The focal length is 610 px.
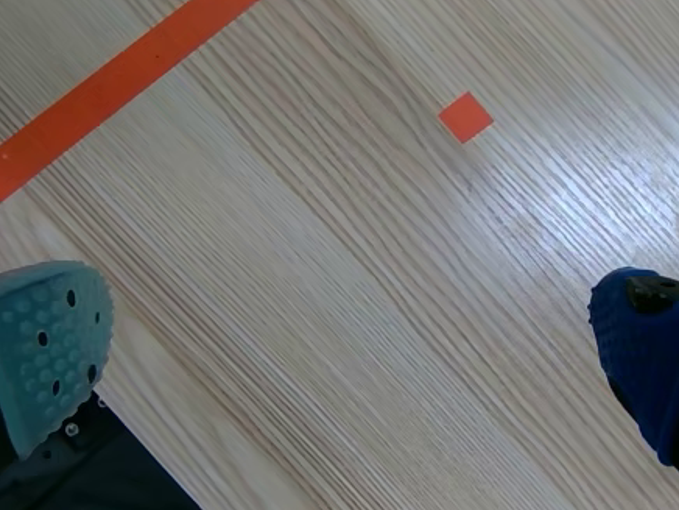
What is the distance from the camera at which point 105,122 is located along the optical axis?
0.947 ft

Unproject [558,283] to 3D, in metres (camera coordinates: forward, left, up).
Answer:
(0.286, -0.106, -0.013)

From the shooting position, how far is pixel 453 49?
29.7 cm

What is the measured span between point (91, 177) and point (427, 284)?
0.522ft

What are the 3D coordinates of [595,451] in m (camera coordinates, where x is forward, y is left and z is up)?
(0.277, -0.122, -0.094)

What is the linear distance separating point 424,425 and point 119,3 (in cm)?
24.0

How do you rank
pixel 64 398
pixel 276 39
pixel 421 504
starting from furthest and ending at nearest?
1. pixel 276 39
2. pixel 421 504
3. pixel 64 398

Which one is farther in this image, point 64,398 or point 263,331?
point 263,331

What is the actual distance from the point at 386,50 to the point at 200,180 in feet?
0.354

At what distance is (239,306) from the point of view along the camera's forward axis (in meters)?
0.281

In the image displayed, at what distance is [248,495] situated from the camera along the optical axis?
0.272 m

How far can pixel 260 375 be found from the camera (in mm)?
278

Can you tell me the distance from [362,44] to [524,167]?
9.8cm

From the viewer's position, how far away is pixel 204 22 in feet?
0.967

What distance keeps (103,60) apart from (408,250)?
0.164 metres

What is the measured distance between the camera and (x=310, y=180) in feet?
0.946

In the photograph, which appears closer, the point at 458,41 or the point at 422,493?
the point at 422,493

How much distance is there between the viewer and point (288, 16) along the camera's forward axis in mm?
296

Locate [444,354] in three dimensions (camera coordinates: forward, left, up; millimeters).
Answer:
(281, -49, -47)

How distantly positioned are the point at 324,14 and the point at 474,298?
0.153m

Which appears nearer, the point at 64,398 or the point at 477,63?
the point at 64,398

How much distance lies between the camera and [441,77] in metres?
0.295

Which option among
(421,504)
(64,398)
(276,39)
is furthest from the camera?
(276,39)
